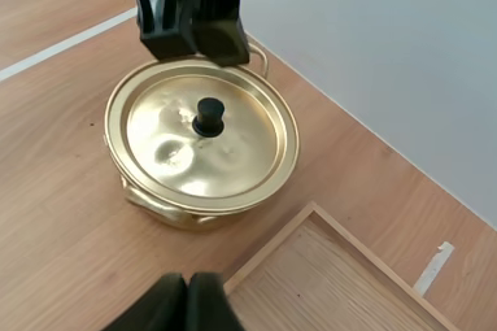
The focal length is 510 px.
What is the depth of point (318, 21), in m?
0.55
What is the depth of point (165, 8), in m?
0.23
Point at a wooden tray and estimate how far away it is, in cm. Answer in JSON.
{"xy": [323, 308], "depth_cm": 43.6}
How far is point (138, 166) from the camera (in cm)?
40.4
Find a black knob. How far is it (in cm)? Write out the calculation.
Pixel: (208, 123)
Opposite edges: (208, 98), (208, 136)
Size in pixels = 136 - 98 = 38 px
True size ~ 3.3 cm
Distance = focal length * true size / size in pixels = 510 * 3.3 / 38 = 44.3 cm
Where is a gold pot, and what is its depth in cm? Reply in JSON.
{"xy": [196, 166], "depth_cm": 41.4}
